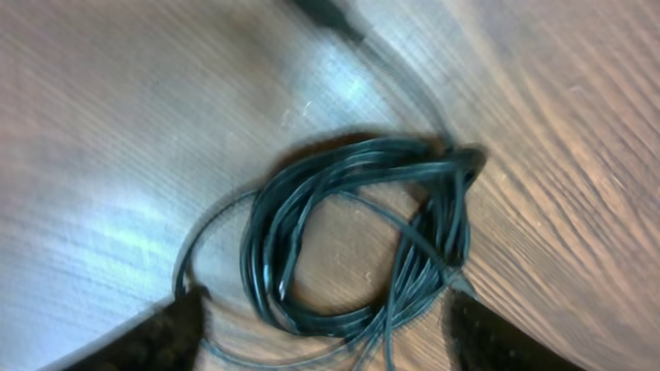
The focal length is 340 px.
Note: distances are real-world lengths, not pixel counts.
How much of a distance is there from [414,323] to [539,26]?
0.173m

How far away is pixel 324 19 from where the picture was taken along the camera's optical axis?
144mm

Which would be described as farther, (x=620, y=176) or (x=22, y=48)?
(x=620, y=176)

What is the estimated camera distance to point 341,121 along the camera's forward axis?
15.9cm

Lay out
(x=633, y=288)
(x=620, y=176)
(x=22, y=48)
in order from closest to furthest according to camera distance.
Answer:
(x=22, y=48), (x=620, y=176), (x=633, y=288)

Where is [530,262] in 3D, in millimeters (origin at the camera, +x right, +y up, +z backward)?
(121, -46, -202)

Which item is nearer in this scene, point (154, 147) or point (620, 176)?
point (154, 147)

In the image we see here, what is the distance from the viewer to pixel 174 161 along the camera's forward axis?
15.2cm

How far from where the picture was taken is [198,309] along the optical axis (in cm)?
9.2

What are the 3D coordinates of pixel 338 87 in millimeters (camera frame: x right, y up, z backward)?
(3, 45, -154)

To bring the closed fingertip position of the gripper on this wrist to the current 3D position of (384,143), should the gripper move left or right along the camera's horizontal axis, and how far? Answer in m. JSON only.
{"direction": "right", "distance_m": 0.027}

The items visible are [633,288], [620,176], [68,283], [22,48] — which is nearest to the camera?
[22,48]

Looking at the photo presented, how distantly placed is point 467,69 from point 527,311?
0.522ft

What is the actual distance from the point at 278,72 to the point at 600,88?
0.167 m

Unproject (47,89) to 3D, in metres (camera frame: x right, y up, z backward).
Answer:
(-0.116, 0.040, -0.136)

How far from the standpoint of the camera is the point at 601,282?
0.709 ft

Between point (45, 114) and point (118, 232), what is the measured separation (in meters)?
0.058

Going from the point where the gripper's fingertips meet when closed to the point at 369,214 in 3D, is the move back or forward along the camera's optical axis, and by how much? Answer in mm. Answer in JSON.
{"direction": "forward", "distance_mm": 80}

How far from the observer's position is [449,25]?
15.3cm

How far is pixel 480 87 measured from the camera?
0.164m

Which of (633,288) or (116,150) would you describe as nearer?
(116,150)

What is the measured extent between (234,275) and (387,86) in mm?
122

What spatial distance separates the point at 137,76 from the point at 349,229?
0.392 feet

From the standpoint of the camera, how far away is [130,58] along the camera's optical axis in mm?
137

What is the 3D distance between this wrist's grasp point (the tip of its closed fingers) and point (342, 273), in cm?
9.0

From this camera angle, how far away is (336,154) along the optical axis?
0.526ft

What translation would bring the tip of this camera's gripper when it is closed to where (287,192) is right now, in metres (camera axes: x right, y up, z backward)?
(-0.020, 0.031, -0.065)
